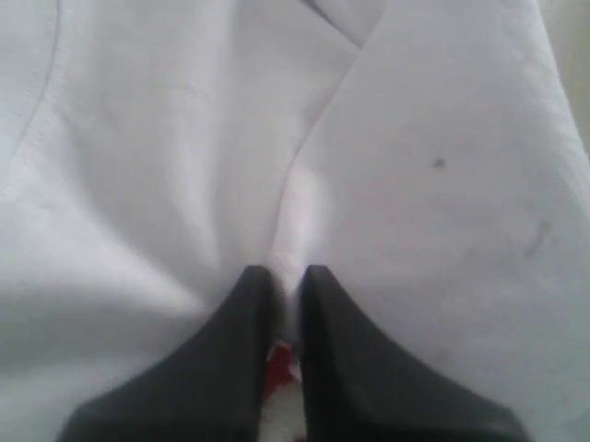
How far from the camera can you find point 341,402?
5.6cm

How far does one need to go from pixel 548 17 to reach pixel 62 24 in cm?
22.2

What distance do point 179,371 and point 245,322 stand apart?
0.065ft

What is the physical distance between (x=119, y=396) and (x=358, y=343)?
38mm

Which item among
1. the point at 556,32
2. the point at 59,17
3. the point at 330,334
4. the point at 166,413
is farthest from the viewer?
the point at 556,32

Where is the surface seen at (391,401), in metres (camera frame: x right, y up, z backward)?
(0.012, -0.025, -0.056)

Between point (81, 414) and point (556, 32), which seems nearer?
point (81, 414)

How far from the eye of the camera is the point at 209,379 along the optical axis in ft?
0.207

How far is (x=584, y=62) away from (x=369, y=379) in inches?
9.34

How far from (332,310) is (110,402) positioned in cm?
4.6

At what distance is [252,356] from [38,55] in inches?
4.16

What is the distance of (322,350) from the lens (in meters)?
0.073

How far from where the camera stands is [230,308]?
0.291 ft

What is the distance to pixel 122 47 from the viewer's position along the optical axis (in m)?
0.137

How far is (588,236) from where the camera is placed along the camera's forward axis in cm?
17.4

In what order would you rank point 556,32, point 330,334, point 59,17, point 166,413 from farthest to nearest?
point 556,32 > point 59,17 > point 330,334 > point 166,413

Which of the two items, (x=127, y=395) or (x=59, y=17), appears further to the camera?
(x=59, y=17)

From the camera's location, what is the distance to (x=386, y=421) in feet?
0.166

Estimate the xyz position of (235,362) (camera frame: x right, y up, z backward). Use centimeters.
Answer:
(-0.9, -2.5, -6.9)

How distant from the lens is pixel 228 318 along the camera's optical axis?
86 mm

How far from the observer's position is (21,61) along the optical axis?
4.87 inches

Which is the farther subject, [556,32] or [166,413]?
[556,32]

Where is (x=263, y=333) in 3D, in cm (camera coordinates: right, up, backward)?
(-0.5, -2.3, -7.9)
